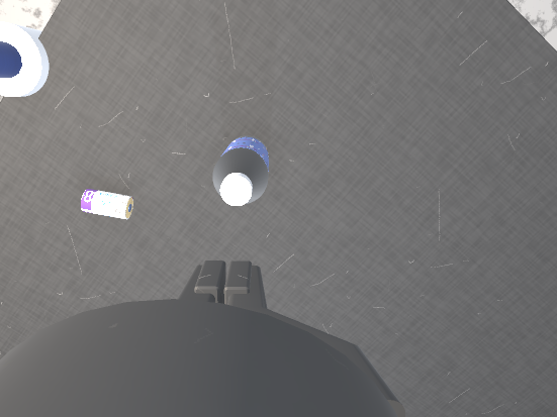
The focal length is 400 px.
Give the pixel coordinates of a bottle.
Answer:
[241, 168]

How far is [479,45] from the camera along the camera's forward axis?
0.515 metres

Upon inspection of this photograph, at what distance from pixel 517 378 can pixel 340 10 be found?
0.635 metres

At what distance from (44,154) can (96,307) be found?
0.244 meters

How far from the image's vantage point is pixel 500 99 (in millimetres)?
535

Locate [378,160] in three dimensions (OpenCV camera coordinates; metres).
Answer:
(0.138, -0.067, 0.556)

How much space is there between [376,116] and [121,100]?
34.2 cm

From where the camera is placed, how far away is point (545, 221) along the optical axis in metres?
0.587

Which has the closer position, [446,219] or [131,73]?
[131,73]

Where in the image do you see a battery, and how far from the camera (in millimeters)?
(106,203), 534 millimeters

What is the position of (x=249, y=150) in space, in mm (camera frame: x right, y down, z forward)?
(-31, -61, 423)

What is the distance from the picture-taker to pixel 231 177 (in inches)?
14.53

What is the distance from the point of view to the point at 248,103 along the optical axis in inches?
20.86

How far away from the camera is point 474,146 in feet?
1.815

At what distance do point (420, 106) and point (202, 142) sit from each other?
29.6 centimetres

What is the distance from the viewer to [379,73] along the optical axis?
1.713 ft

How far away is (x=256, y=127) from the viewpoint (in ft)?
1.770
